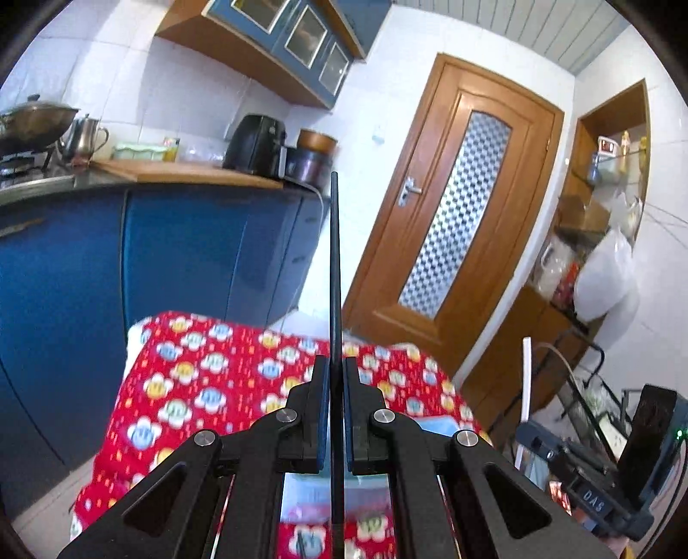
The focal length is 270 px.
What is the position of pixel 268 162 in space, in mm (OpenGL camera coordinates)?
(-306, 581, -1041)

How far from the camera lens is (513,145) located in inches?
43.00

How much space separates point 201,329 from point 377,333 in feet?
4.514

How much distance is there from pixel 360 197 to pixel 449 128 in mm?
683

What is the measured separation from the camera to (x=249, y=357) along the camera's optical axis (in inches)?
15.59

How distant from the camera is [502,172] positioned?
117.0cm

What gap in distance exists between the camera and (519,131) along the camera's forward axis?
1048mm

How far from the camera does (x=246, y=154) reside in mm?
978

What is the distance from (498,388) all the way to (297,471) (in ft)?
4.630

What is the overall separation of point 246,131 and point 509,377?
1689mm

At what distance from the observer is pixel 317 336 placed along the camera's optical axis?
5.335 ft

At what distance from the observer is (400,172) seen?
1.359 m

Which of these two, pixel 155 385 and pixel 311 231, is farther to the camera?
pixel 311 231

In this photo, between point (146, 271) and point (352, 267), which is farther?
point (352, 267)

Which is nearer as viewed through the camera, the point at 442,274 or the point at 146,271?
the point at 146,271

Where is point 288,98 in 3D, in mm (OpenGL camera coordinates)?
(-304, 1195, -1278)

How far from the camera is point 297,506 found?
17.0 cm

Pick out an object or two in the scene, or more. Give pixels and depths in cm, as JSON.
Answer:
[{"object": "wooden door", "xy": [456, 211], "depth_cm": 133.3}, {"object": "blue cabinet fronts", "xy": [172, 254], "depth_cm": 60.1}]
